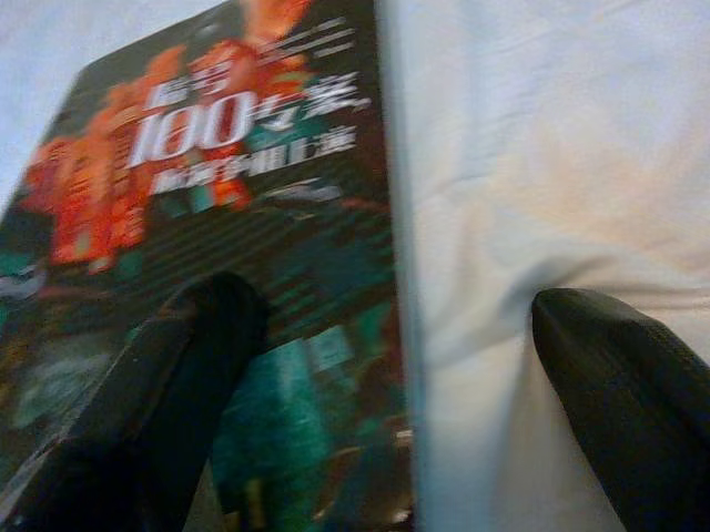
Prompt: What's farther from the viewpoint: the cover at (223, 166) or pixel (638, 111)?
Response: cover at (223, 166)

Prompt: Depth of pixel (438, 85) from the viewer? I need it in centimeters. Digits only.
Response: 12.4

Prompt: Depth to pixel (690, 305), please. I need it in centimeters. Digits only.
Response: 8.6

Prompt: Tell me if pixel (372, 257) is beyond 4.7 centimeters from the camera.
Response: Yes.

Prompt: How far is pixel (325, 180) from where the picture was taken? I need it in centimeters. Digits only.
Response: 11.9

